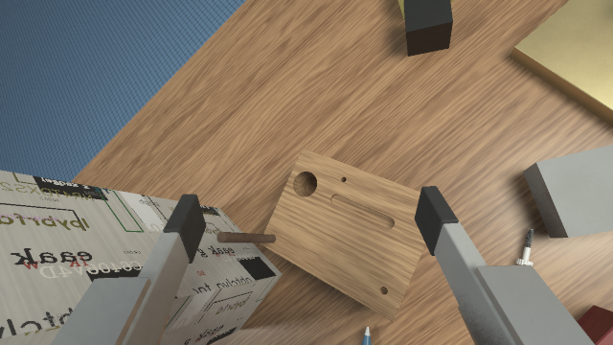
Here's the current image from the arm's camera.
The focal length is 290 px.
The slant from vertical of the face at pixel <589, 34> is 90 deg.
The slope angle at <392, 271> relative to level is 0 deg.
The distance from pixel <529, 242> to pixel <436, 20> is 0.190 meters.
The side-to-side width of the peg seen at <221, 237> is 0.007 meters.
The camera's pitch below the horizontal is 65 deg.
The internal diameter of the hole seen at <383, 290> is 0.005 meters.
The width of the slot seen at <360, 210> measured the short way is 0.009 meters.
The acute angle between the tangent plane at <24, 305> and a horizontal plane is 90 deg.
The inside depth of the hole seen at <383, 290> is 0.005 meters.
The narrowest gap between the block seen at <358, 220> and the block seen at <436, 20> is 0.128 meters.
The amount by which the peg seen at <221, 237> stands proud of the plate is 0.068 meters.
